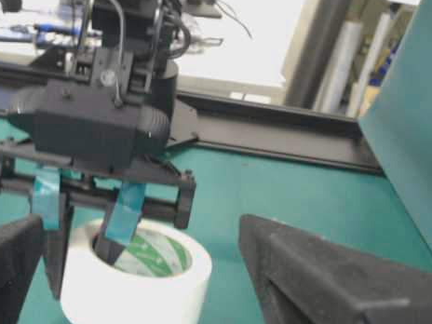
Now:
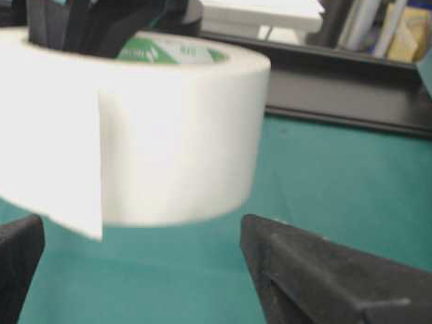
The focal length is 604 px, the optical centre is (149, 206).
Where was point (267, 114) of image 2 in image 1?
[232, 152]
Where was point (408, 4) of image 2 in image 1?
[369, 83]
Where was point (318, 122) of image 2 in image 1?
[274, 159]
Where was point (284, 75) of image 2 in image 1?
[247, 125]
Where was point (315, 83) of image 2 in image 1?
[273, 131]
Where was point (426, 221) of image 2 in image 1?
[359, 229]
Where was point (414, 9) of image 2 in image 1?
[376, 88]
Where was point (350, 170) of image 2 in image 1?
[299, 193]
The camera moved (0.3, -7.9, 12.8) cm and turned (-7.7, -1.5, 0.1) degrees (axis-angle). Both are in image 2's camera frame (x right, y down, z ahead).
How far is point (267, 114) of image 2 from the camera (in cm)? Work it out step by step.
In image 1: (232, 152)
Lens distortion: small
Corrected for the turn = (232, 152) rotated by (7.7, 1.5, -0.1) degrees = (250, 68)
Shift in y = 68 - 114 = -46 px
Pixels from centre = 68 - 206 = -138 px
Depth = (focal length * move down - pixels from centre * move ahead) / shift = (604 * (-7.9) - (-138) * 12.8) / (-46) = (-4771.6 - (-1766.4)) / (-46) = -3005.2 / (-46) = 65.3 cm
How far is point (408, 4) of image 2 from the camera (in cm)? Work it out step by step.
In image 1: (369, 83)
Lens distortion: small
Corrected for the turn = (369, 83) rotated by (7.7, 1.5, -0.1) degrees = (396, -7)
Shift in x = 396 - 408 = -12 px
Pixels from centre = 396 - 149 = 247 px
Depth = (focal length * move right - pixels from centre * move ahead) / shift = (604 * 0.3 - 247 * 12.8) / (-12) = (181.2 - 3161.6) / (-12) = -2980.4 / (-12) = 248.4 cm
